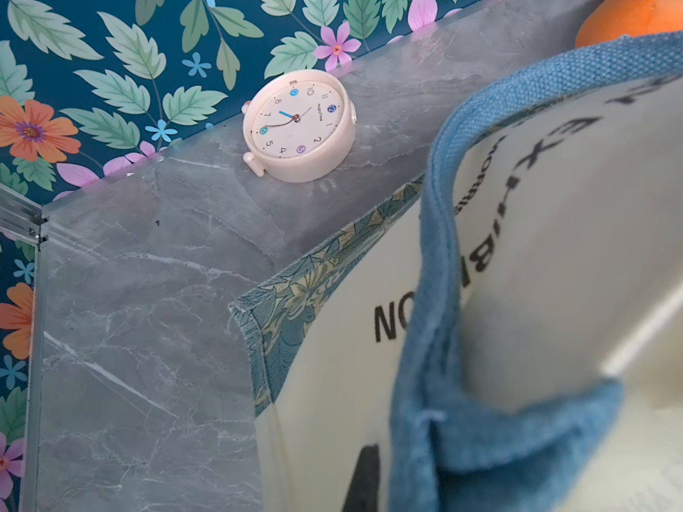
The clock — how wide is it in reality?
About 13.0 centimetres across.

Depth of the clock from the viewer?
Looks like 41.0 centimetres.

